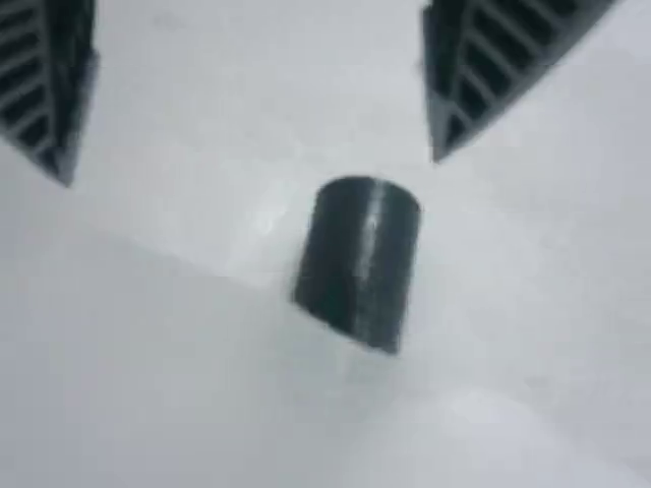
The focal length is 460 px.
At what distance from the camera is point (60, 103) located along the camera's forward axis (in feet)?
0.265

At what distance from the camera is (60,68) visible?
0.077m

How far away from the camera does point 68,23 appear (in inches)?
2.87

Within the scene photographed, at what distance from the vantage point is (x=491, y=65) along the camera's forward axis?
0.234 ft

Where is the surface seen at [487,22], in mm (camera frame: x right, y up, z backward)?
(22, 32, -67)

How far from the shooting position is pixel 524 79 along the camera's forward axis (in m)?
0.069

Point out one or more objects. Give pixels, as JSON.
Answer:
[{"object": "black sleeve", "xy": [359, 261]}]

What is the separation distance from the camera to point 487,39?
0.221ft

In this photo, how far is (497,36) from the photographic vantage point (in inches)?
2.66

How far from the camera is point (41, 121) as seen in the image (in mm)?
84

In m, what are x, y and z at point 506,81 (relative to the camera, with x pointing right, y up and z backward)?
(0.026, 0.025, -0.071)
